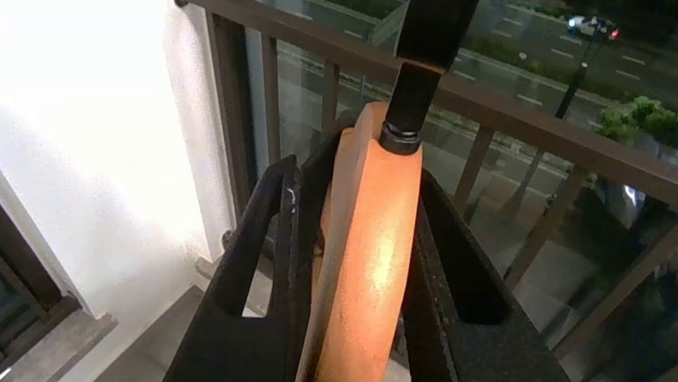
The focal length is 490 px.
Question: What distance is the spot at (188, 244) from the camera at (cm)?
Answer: 142.2

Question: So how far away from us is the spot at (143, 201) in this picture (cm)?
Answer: 115.4

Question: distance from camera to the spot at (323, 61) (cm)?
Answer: 80.6

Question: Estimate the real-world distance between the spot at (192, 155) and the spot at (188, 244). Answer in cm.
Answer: 35.7

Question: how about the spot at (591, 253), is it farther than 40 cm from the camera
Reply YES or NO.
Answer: YES

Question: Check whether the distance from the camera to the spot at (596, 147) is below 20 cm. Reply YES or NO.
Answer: NO

